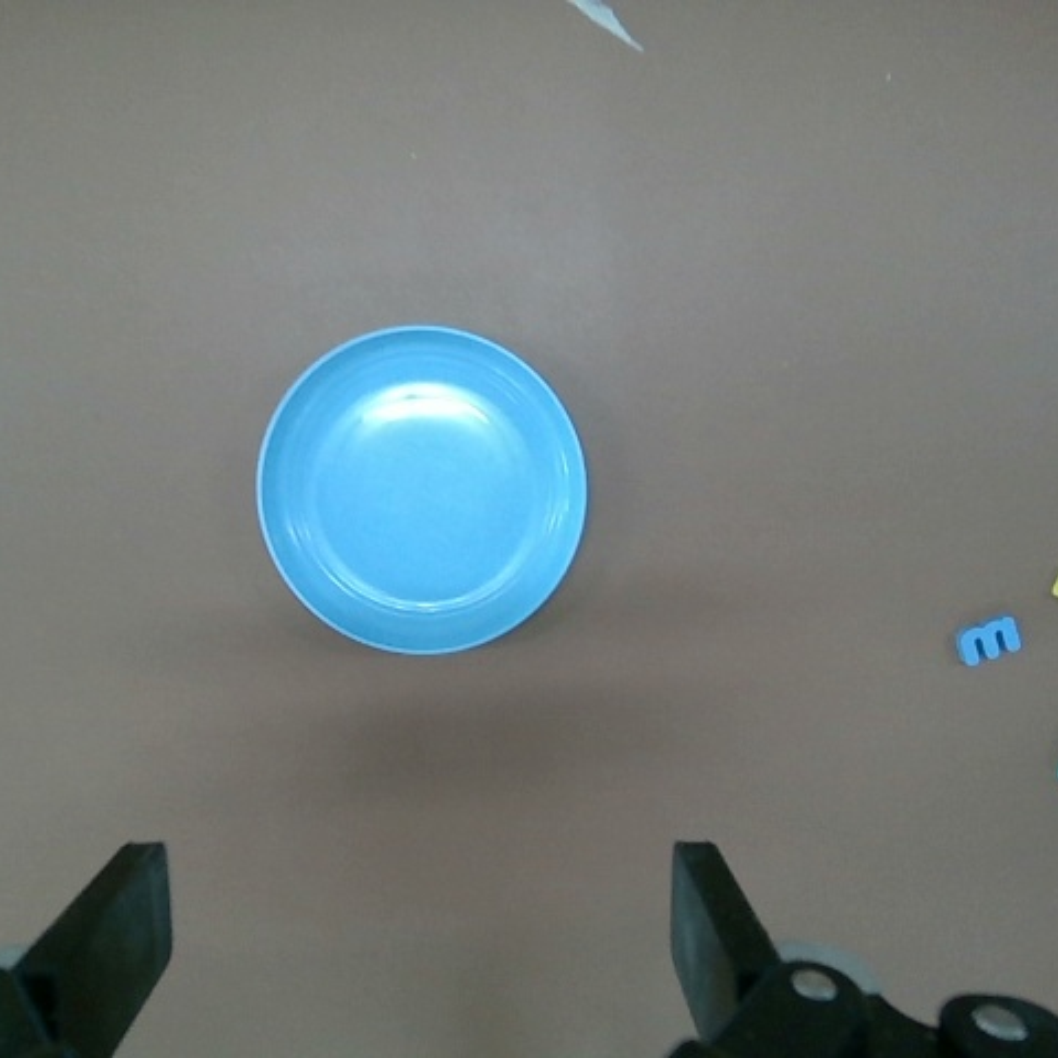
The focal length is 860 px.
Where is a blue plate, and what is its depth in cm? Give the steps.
Location: (422, 472)
Edge pixels: (258, 490), (585, 490)
Apparent size = 585 - 258 = 327 px
True size ≈ 19.7 cm
Depth = focal length × true size / apparent size = 860 × 19.7 / 327 = 51.8 cm
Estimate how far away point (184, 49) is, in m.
0.504
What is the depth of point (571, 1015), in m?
0.580
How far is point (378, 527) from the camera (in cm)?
53.4
